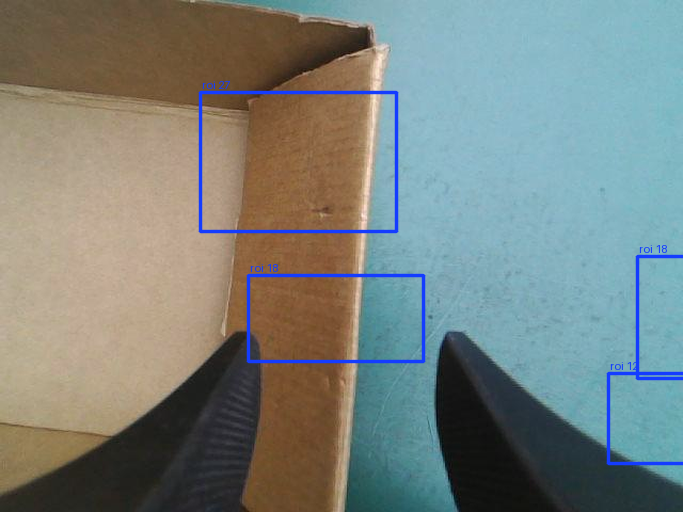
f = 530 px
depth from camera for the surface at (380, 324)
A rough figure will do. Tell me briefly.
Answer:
The surface at (380, 324) sits 278 mm from the camera.
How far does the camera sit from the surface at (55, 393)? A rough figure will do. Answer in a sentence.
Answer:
The z-distance from the camera to the surface at (55, 393) is 272 mm.
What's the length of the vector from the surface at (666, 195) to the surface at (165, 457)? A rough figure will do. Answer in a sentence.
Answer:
Between the surface at (666, 195) and the surface at (165, 457), the distance is 298 mm.
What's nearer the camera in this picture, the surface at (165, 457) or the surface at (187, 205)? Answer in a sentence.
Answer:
Of the surface at (187, 205) and the surface at (165, 457), the one nearer the lens is the surface at (165, 457).
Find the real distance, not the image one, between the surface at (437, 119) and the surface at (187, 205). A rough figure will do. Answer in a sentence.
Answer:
The surface at (187, 205) lies at a distance from the surface at (437, 119) of about 144 mm.
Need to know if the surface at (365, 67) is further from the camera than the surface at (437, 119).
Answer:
No.
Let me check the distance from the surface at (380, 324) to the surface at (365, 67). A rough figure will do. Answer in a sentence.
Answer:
The vector from the surface at (380, 324) to the surface at (365, 67) has a length of 144 mm.
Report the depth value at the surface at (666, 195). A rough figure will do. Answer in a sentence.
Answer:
Seen from the camera, the surface at (666, 195) lies at a depth of 287 mm.
